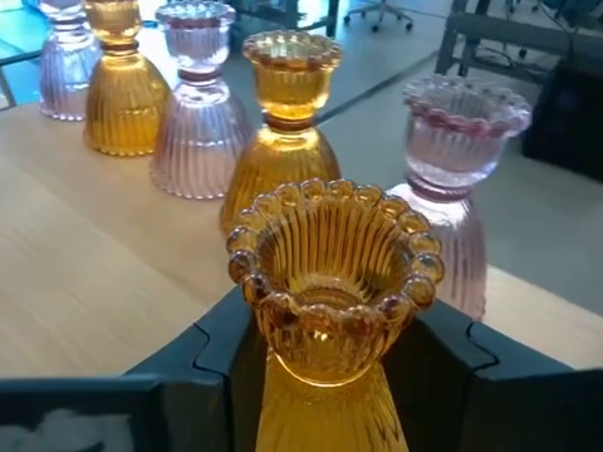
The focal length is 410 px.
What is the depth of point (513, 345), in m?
0.066
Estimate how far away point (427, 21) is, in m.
4.212
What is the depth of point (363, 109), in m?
2.579
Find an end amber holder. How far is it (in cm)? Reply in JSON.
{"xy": [337, 270], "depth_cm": 9.8}
